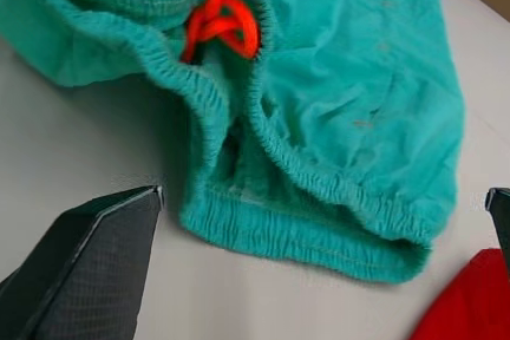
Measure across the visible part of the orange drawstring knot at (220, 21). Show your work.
Physical size: about 2.4 cm
Opposite edges: (189, 17), (259, 26)
Size in pixels = sqrt((259 - 189)^2 + (26 - 17)^2) = 71 px
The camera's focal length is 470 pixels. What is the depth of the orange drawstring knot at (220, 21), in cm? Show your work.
Depth = focal length * physical size / size in pixels = 470 * 2.4 / 71 = 15.9 cm
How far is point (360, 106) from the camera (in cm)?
24.6
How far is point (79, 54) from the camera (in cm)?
17.6
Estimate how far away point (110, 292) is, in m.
0.073
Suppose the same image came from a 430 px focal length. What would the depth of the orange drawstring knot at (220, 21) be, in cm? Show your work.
Depth = focal length * physical size / size in pixels = 430 * 2.4 / 71 = 14.5 cm
